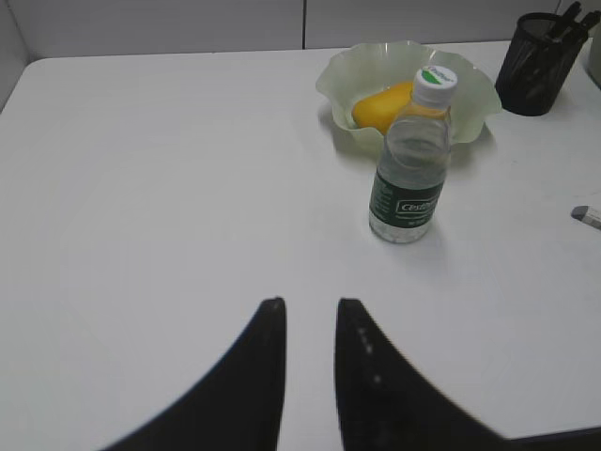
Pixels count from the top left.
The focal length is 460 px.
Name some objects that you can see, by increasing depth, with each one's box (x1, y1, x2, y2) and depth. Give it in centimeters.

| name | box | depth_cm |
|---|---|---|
| clear plastic water bottle | [369, 66, 457, 242] | 38.5 |
| black and silver marker | [571, 206, 601, 230] | 47.3 |
| yellow mango | [352, 82, 413, 134] | 52.8 |
| black mesh pen holder | [495, 13, 588, 117] | 53.9 |
| pale green bowl | [316, 40, 501, 152] | 60.1 |

